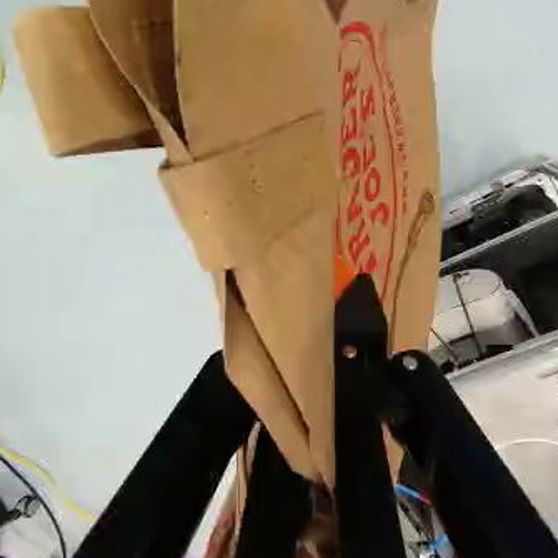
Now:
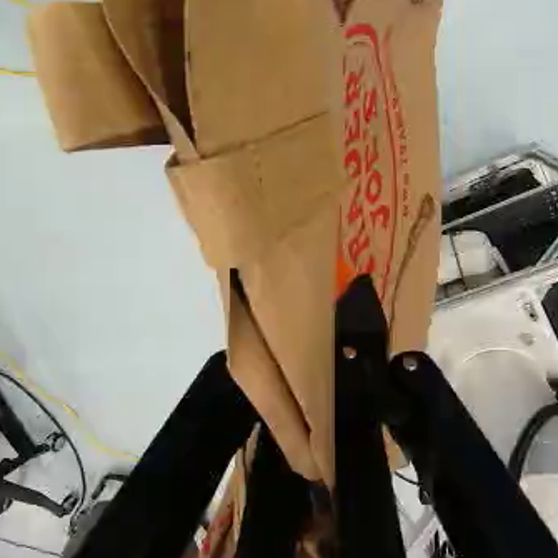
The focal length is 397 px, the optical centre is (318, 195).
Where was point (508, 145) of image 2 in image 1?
[513, 156]
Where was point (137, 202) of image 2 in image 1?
[99, 240]
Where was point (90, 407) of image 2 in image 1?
[64, 467]
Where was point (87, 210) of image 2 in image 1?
[45, 252]
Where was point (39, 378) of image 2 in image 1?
[6, 437]
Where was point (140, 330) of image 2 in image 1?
[112, 382]
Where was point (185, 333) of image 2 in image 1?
[162, 383]
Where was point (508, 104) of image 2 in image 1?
[510, 112]
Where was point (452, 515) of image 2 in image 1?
on the gripper
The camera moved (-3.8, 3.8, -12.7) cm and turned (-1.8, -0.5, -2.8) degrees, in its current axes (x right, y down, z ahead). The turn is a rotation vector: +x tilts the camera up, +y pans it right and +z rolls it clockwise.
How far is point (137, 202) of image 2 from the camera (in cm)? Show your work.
In image 1: (99, 240)
Lens distortion: small
Corrected for the turn = (99, 240) rotated by (1.8, 0.5, 2.8) degrees = (102, 217)
Shift in x = 102 − 137 = -35 px
Pixels from centre = 102 − 318 = -216 px
Depth = (focal length × move right − pixels from centre × move ahead) / shift = (397 × (-3.8) − (-216) × (-12.7)) / (-35) = (-1508.6 − 2743.2) / (-35) = -4251.8 / (-35) = 121.5 cm
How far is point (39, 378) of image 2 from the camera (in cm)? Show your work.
In image 1: (6, 437)
Lens distortion: too large to triangulate
Depth by eye ≈ 152.0 cm
